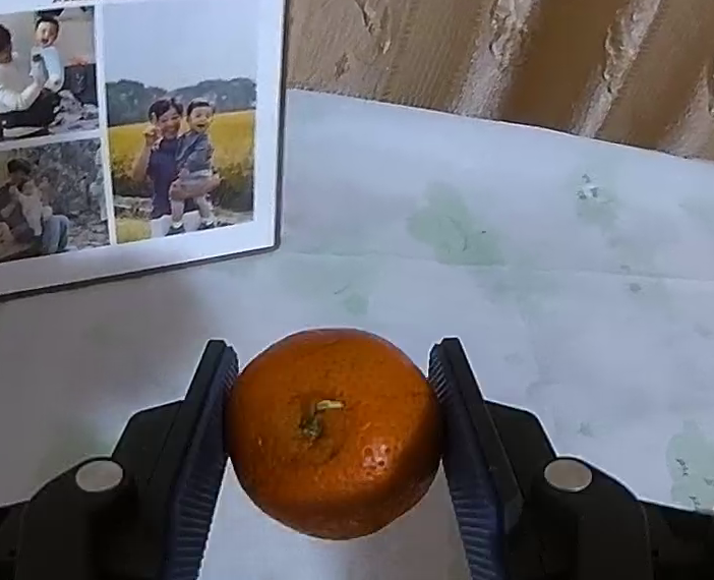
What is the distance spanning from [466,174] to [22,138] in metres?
0.260

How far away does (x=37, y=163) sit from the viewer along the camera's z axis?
23.0 centimetres

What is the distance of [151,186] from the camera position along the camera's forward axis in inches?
10.34

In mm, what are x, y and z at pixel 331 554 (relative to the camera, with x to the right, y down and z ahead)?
(-9, 101, 224)

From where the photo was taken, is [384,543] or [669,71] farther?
[669,71]

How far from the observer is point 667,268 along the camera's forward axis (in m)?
0.380

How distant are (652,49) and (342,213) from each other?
0.524 meters

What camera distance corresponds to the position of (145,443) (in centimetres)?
9.0

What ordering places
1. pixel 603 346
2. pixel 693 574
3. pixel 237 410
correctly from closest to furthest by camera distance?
pixel 693 574
pixel 237 410
pixel 603 346

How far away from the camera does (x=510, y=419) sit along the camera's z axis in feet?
0.323

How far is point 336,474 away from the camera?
9.8 cm

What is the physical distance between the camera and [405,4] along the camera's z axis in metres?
0.561

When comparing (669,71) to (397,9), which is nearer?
(397,9)

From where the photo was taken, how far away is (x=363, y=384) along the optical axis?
0.104 m

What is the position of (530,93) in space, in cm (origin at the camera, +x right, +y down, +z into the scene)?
(20.2, -22.1, 67.5)

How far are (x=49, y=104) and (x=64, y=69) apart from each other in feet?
0.051

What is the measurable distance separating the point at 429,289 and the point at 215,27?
16.7 centimetres

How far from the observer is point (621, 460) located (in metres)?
0.278

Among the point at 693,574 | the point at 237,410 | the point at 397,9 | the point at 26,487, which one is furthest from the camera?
the point at 397,9

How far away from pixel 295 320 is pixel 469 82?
14.51 inches

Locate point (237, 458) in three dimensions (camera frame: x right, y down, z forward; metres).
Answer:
(-0.021, 0.030, 0.107)

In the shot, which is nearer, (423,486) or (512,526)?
(512,526)

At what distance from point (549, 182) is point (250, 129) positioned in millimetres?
219
